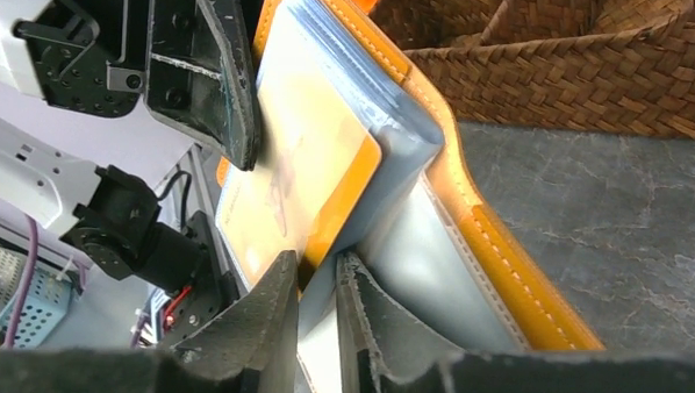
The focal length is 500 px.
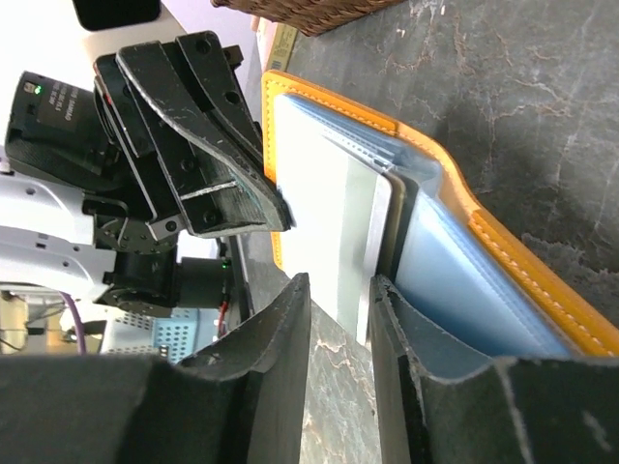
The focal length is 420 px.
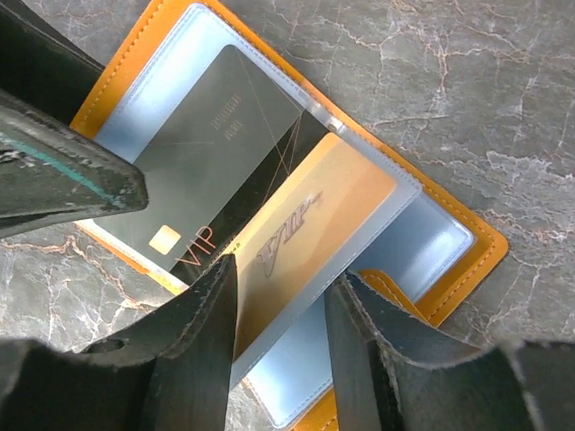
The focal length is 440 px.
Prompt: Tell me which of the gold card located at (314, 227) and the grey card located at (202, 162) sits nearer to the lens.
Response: That's the gold card.

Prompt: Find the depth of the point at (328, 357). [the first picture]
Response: 14.6 cm or so.

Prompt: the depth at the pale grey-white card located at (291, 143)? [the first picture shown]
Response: Somewhere near 14.7 cm.

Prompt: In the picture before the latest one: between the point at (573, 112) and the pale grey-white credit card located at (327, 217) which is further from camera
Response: The pale grey-white credit card located at (327, 217) is farther.

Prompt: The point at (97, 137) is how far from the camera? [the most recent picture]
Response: 16.0 cm from the camera.

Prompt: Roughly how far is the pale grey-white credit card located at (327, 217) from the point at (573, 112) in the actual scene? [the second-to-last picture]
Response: They're about 8.1 cm apart.

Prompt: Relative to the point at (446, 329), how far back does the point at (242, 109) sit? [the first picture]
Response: 4.7 cm, approximately.

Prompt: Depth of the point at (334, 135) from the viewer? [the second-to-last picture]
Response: Close to 13.1 cm.

